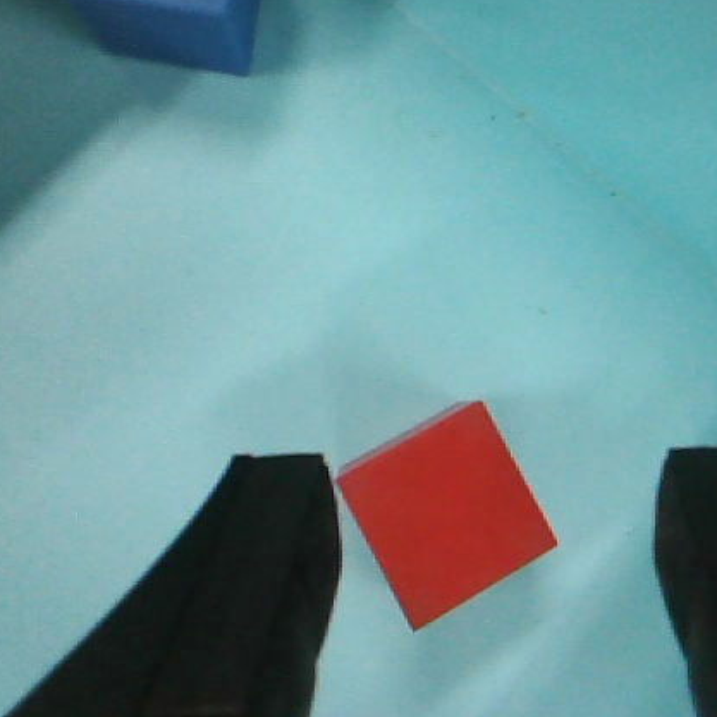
the teal tub range from camera: 0.228 metres
the red cube depth from viewpoint: 0.182 metres
the red cube grasp width: 0.035 metres
